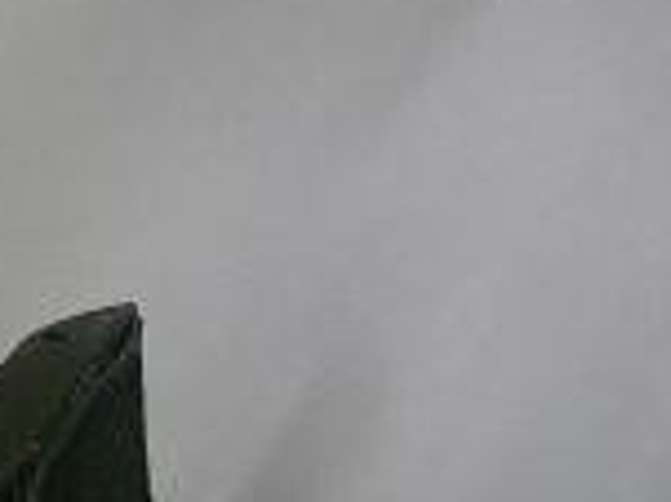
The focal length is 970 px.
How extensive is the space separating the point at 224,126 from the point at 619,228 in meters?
0.080

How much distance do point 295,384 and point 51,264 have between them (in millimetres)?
47

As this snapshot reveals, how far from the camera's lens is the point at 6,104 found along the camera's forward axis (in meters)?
0.182

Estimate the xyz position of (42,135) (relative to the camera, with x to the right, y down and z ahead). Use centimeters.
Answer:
(-5.4, -2.1, 18.0)

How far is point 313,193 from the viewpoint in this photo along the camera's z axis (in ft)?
0.605

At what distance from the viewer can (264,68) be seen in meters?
0.195

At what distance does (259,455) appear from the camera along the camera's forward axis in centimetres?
16.0

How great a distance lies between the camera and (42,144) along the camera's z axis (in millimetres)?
180

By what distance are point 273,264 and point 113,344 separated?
83 millimetres

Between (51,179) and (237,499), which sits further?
(51,179)

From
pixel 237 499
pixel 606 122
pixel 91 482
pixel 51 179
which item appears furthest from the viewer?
pixel 606 122

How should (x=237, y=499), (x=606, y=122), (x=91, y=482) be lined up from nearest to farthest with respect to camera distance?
1. (x=91, y=482)
2. (x=237, y=499)
3. (x=606, y=122)

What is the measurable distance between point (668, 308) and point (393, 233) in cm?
5.5

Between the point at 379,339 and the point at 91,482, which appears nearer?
the point at 91,482

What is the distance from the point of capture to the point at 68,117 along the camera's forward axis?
0.183 metres

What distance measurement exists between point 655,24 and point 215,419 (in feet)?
0.432

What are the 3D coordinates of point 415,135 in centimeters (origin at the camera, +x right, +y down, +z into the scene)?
(1.6, -2.2, 19.4)

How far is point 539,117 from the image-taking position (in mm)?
201

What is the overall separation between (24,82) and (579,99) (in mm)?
111

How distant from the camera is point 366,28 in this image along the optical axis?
204 millimetres

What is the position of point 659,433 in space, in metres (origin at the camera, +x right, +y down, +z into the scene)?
(0.060, 0.033, 0.174)

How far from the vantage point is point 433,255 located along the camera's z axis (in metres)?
0.183

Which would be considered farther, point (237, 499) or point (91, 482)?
point (237, 499)
